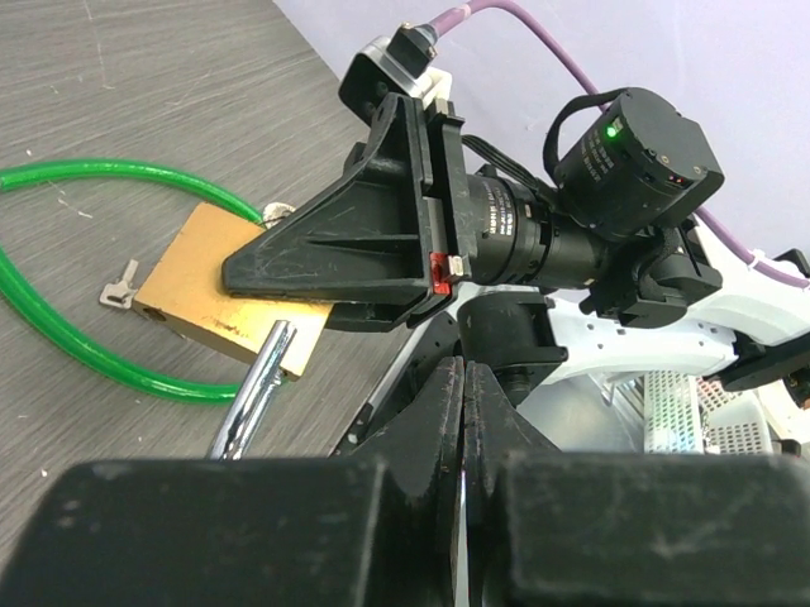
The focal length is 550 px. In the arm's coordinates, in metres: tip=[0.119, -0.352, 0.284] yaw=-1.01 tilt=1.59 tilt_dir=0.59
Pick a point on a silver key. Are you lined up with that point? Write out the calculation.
Silver key: pixel (118, 294)
Spot straight below the gripper: (116, 575)
Error right in the image ≈ -0.067 m
Error up in the image ≈ 0.155 m
Image right, in the arm's axes = (cos(yaw), sin(yaw)) = (cos(-1.01), sin(-1.01)) = (0.532, -0.847)
Image up, in the arm's axes = (-sin(yaw), cos(yaw)) = (0.847, 0.532)
Move = error right × image right + error up × image up = -0.067 × (0.532, -0.847) + 0.155 × (0.847, 0.532) = (0.096, 0.139) m
Target = tip + move = (0.119, -0.352) + (0.096, 0.139) = (0.215, -0.213) m
Length of the move = √(0.096² + 0.139²) = 0.169 m
Lined up (within 0.02 m)? 0.169 ≥ 0.02, so no
